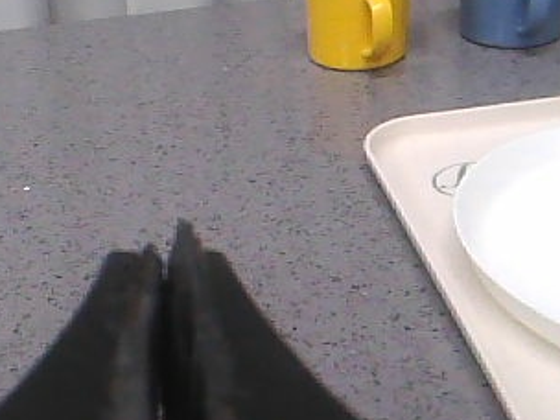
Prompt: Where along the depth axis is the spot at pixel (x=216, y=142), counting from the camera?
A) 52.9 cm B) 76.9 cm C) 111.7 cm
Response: A) 52.9 cm

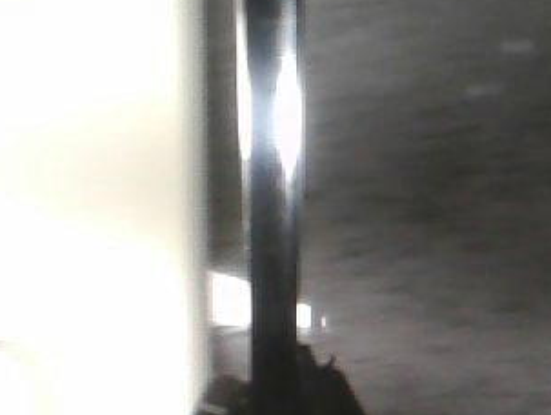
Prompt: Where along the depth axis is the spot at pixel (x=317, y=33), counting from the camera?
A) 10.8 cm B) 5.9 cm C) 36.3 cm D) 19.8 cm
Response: D) 19.8 cm

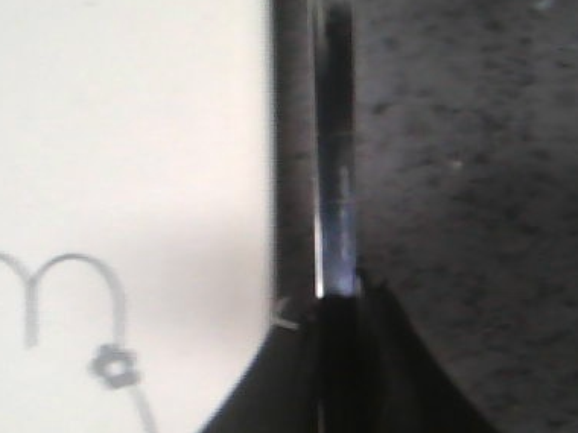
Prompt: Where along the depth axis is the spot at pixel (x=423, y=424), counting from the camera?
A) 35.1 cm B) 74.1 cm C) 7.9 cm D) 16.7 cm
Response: C) 7.9 cm

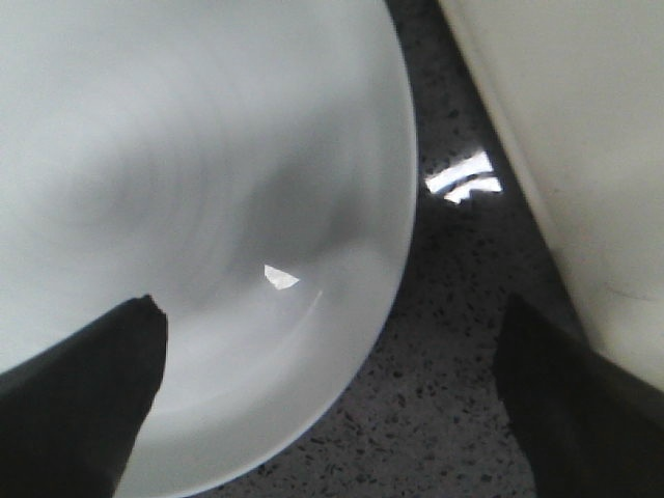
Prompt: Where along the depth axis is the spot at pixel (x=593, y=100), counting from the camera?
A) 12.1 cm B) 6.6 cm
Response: A) 12.1 cm

